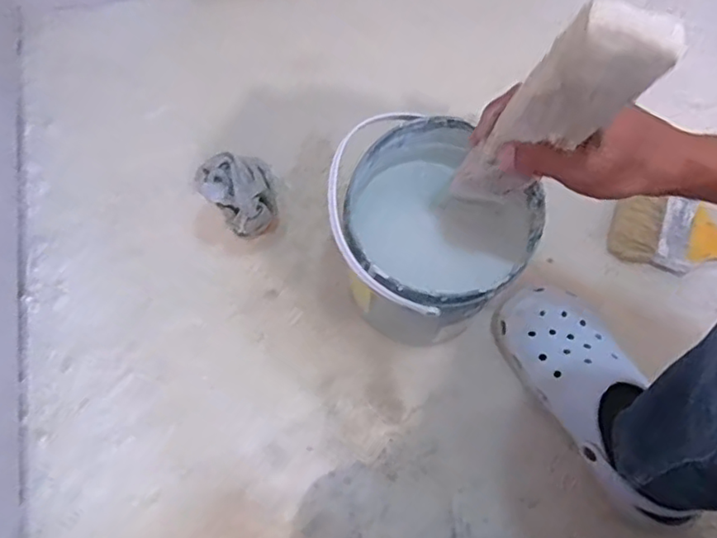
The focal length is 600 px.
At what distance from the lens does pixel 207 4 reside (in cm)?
82.6

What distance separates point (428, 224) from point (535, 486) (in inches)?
12.19

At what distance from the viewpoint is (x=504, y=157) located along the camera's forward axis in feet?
1.395

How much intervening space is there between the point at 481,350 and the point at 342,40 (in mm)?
465

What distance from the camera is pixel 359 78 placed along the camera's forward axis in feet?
2.696

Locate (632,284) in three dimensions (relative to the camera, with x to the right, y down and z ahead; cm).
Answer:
(33.3, 1.9, 72.7)

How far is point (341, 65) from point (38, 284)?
478mm

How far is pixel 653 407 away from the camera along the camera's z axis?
48.8 centimetres

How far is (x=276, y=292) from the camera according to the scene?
0.707m

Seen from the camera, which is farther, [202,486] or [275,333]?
[275,333]

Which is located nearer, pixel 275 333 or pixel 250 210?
pixel 250 210

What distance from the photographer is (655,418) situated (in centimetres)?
48.4

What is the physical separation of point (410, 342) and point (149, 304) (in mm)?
309

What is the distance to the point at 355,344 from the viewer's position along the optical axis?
695 millimetres

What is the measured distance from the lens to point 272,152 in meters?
0.781

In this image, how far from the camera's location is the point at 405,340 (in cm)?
68.7

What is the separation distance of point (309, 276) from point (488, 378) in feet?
0.781

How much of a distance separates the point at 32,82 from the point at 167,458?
52.2 cm

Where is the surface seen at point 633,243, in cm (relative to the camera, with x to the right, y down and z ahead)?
(32.9, -3.0, 71.4)

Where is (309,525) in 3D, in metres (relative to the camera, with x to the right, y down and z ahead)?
(-0.050, 0.262, 0.612)

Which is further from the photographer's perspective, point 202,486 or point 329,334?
point 329,334
